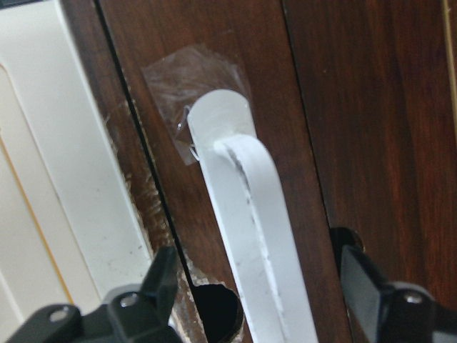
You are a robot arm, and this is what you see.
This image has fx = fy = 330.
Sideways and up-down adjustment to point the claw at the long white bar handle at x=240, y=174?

left by 9 mm, up by 42 mm

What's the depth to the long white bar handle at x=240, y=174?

roughly 131 mm

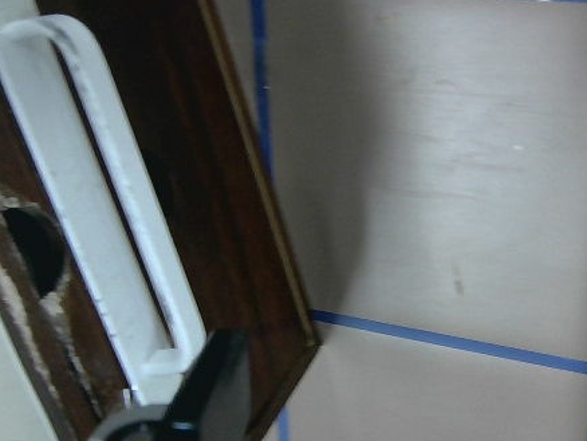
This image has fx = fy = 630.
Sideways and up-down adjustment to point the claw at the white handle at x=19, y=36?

left by 159 mm, up by 78 mm

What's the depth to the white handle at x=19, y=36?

roughly 246 mm

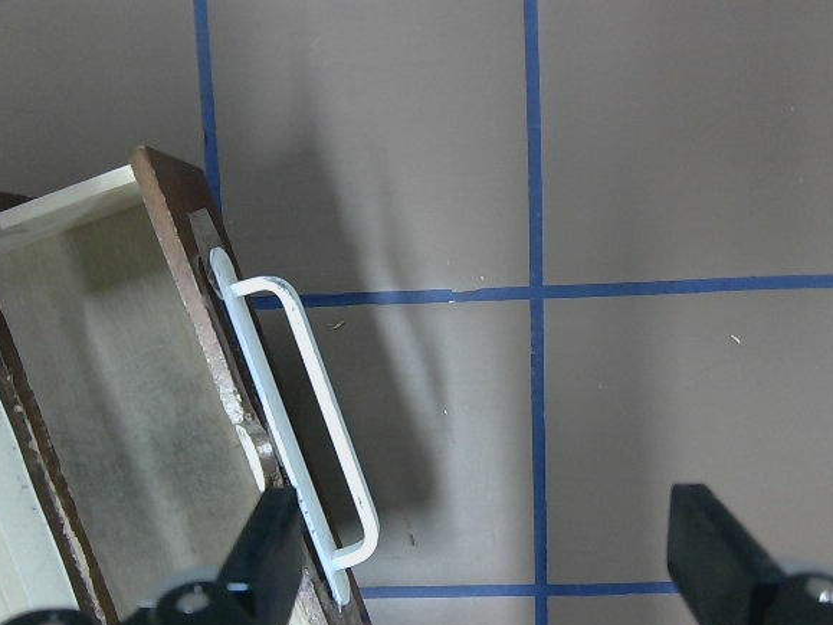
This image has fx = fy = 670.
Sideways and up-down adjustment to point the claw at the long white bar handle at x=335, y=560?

left by 72 mm, down by 126 mm

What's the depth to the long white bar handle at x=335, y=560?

roughly 377 mm

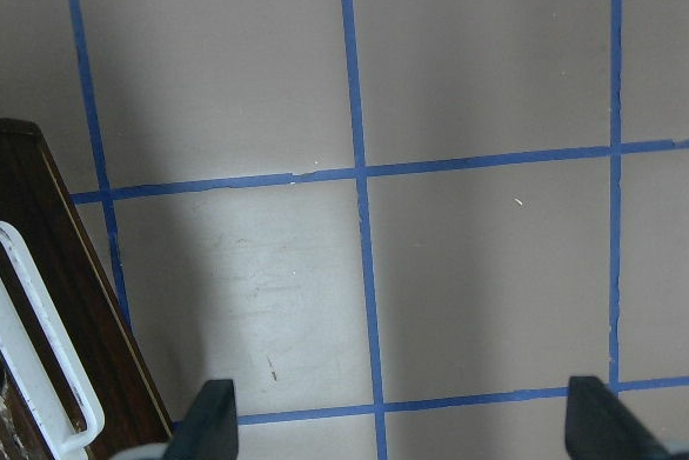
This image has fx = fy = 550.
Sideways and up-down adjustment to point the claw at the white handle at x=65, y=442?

left by 218 mm, down by 132 mm

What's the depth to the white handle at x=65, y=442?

roughly 375 mm

